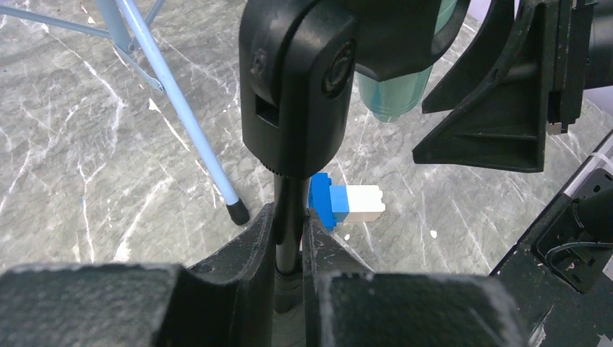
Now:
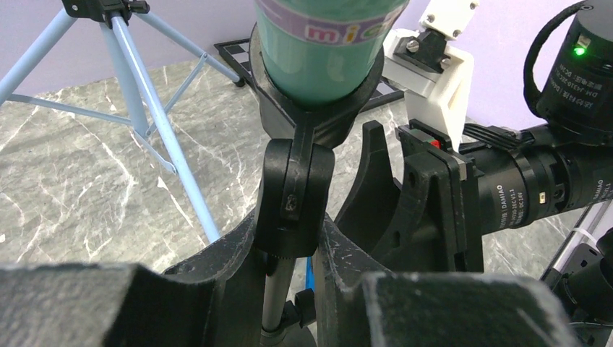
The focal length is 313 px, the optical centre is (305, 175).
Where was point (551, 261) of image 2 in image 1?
[563, 186]
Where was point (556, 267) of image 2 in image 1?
[567, 192]
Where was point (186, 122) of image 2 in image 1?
[174, 37]
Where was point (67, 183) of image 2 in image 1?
[51, 106]
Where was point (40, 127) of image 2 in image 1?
[12, 43]
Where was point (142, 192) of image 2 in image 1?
[132, 115]
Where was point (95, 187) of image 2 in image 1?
[82, 110]
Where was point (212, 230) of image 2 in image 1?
[209, 155]
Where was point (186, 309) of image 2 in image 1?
on the gripper
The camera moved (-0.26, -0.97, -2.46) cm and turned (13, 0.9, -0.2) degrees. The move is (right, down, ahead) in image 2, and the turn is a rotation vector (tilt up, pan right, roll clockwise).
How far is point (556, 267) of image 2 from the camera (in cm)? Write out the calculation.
Same point in image 1: (567, 192)
Lens distortion: small
Without the rotation = (567, 192) rotated by (-13, -0.9, 0.2) degrees = (569, 266)
Shift in x = 569 - 556 = 13 px
Pixels from centre = 569 - 305 = 264 px
Depth = (focal length · move right - pixels from centre · move ahead) / shift = (313 · (-0.26) - 264 · (-2.46)) / 13 = (-81.38 - (-649.44)) / 13 = 568.06 / 13 = 43.7 cm
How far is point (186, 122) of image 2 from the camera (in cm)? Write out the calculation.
Same point in image 1: (174, 37)
Lens distortion: small
Without the rotation = (174, 37) rotated by (-13, -0.9, 0.2) degrees = (178, 114)
Shift in x = 178 - 186 = -8 px, too small to triangulate
Estimated depth ≈ 52.4 cm
